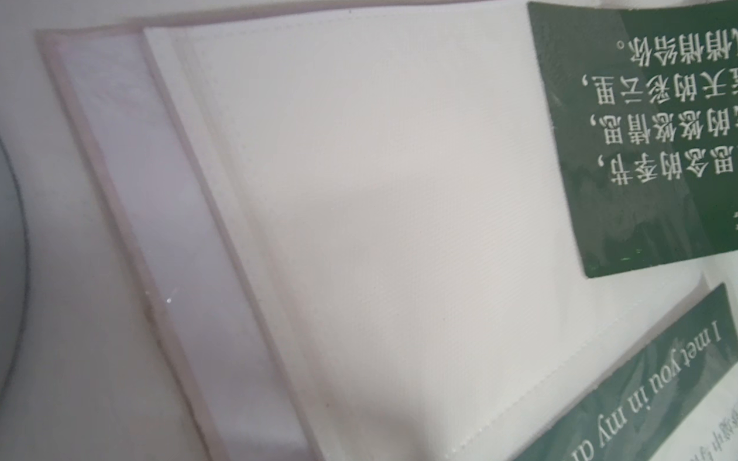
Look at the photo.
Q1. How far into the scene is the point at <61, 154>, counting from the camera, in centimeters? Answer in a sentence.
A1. Measured from the camera, the point at <61, 154> is 9.4 cm away.

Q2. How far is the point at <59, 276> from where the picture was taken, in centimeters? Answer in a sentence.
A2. From the lens, the point at <59, 276> is about 8.9 cm away.

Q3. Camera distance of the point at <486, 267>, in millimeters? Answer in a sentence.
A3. Seen from the camera, the point at <486, 267> lies at a depth of 131 mm.

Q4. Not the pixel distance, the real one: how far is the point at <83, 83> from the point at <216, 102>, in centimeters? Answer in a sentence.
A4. The point at <83, 83> and the point at <216, 102> sit about 3.2 cm from each other.

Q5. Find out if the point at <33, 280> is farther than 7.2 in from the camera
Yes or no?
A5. No

